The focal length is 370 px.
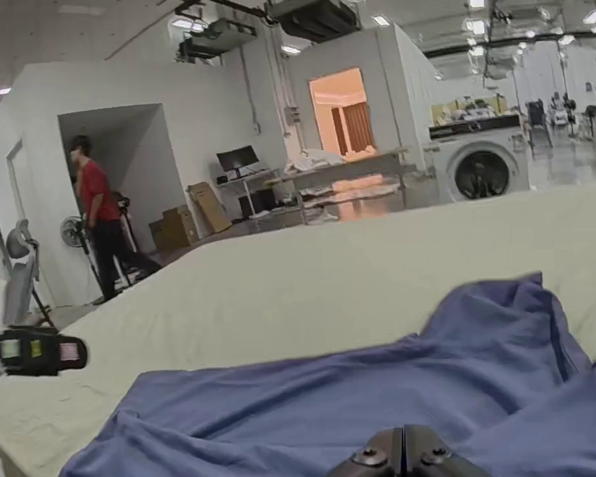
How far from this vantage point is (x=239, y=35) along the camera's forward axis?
644.9 centimetres

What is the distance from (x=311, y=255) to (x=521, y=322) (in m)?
0.651

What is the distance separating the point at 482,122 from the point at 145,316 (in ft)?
6.784

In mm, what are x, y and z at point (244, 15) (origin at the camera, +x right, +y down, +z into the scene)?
(-1313, -4316, 6563)

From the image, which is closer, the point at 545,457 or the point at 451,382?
the point at 545,457

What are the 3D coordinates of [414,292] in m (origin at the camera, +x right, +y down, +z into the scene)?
(0.191, 0.089, 0.584)

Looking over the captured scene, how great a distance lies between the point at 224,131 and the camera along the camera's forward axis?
6.988 meters

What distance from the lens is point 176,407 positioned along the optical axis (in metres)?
0.461

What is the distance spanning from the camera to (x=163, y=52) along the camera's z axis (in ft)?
21.487

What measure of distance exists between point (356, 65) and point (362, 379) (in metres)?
7.515

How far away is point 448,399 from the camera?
0.313 meters

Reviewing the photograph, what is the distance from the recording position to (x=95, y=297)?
14.442 ft

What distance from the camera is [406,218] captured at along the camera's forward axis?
1085 mm

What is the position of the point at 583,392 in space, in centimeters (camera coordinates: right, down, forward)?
(23.8, 13.3, 23.0)

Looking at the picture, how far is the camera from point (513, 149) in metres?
1.960

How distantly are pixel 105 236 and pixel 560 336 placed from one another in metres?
4.721

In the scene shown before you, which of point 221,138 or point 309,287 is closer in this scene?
point 309,287

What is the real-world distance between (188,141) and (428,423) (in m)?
6.543

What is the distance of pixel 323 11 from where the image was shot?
574.2 cm

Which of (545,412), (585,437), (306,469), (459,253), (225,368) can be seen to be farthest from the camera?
(459,253)

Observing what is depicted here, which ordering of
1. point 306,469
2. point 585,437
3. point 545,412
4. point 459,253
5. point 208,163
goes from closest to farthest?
point 585,437
point 545,412
point 306,469
point 459,253
point 208,163

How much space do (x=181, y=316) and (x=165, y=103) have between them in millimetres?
5947

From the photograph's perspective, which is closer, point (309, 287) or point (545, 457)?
point (545, 457)
